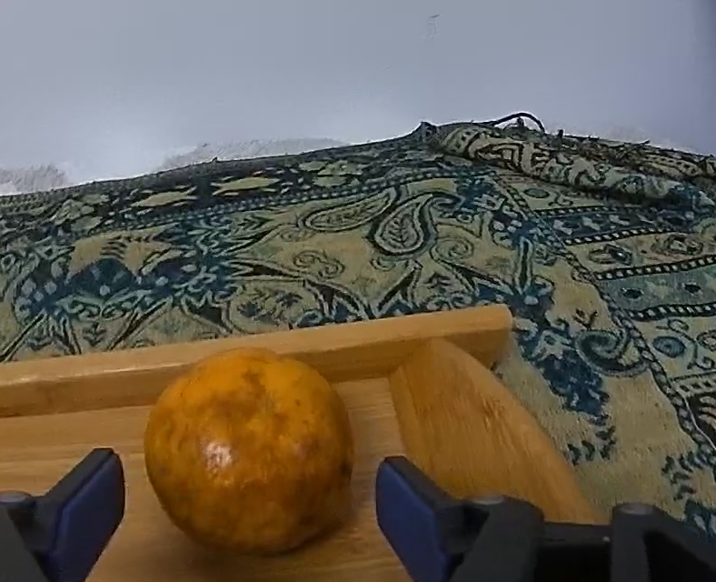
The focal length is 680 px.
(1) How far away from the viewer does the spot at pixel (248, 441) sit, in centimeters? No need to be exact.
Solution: 15 centimeters.
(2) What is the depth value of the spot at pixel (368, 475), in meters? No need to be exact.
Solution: 0.19 meters.
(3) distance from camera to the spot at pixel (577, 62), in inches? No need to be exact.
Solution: 19 inches.
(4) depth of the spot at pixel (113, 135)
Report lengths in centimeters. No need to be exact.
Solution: 46 centimeters.
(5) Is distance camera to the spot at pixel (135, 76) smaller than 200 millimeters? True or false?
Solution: False.
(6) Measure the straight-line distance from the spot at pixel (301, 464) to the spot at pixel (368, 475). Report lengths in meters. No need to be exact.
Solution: 0.05 meters.
